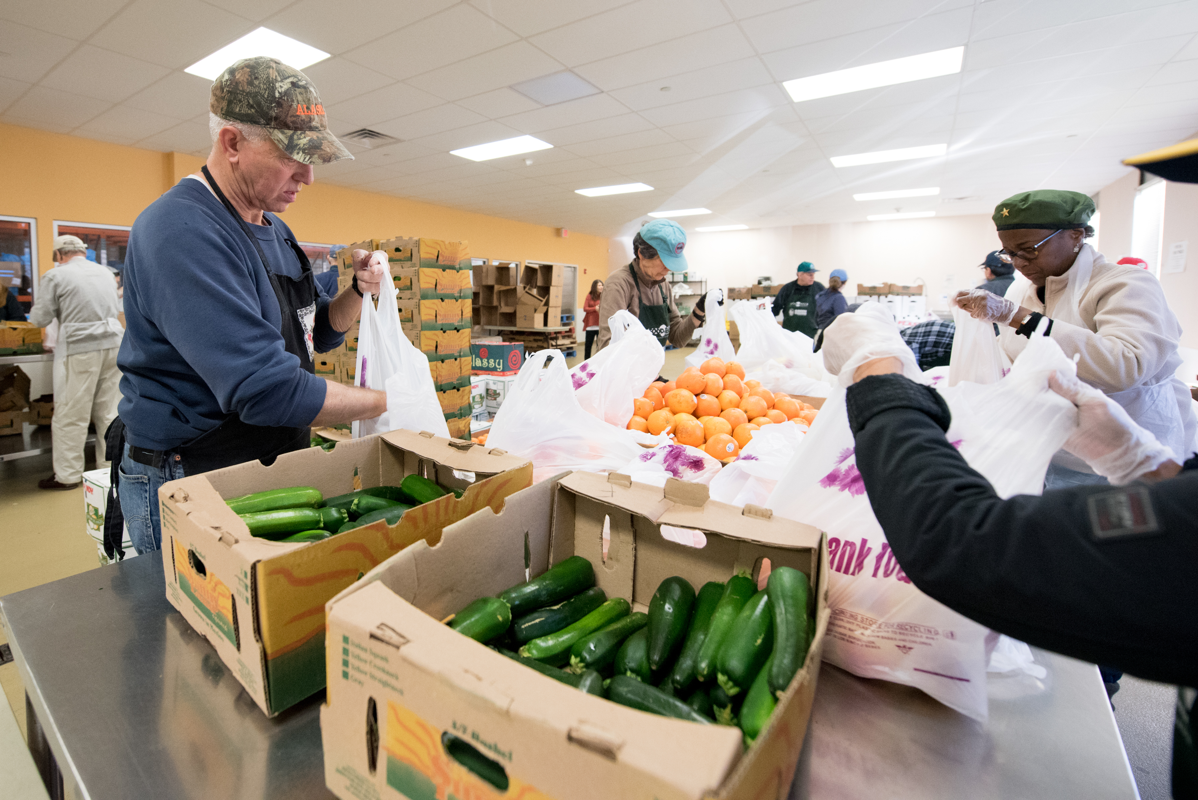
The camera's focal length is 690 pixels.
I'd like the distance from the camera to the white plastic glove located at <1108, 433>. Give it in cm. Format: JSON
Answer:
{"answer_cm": 79.2}
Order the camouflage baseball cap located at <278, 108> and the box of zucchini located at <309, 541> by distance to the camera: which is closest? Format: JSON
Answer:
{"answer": "box of zucchini"}
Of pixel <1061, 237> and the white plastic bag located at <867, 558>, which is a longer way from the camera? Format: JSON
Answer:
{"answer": "pixel <1061, 237>"}
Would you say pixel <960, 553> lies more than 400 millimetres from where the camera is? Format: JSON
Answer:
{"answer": true}
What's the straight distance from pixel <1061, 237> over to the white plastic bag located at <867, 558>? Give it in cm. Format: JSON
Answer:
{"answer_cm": 119.6}
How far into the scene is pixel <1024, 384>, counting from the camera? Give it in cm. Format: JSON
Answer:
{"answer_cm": 81.6}
